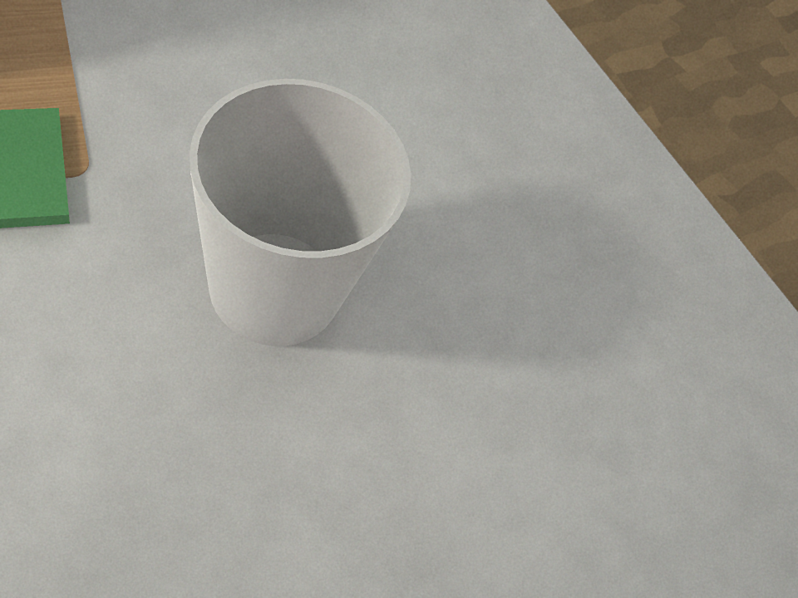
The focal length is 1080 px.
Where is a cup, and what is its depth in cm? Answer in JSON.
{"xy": [294, 198], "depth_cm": 50.7}
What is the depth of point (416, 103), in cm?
59.4
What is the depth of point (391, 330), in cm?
51.7
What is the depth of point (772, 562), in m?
0.497
